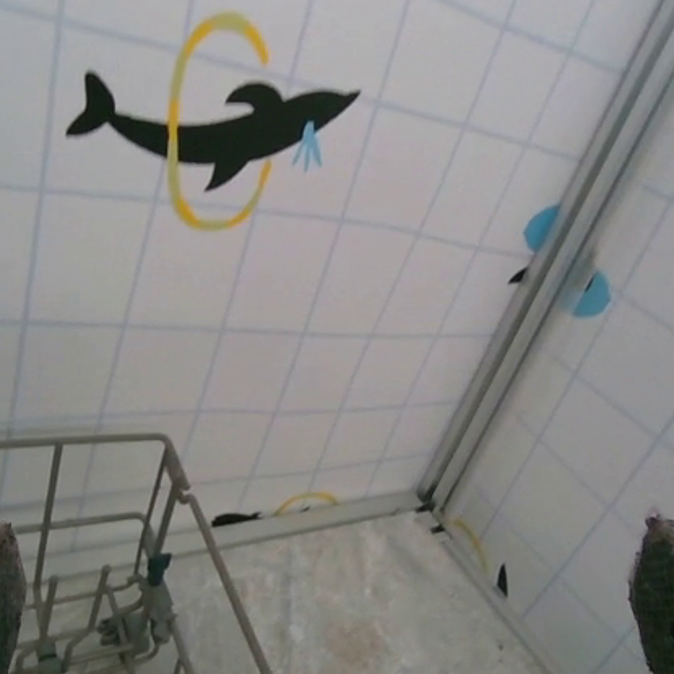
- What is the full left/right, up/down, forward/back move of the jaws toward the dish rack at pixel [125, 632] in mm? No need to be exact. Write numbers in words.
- left by one hundred twenty-seven millimetres; down by two hundred seventy-seven millimetres; forward by two hundred one millimetres
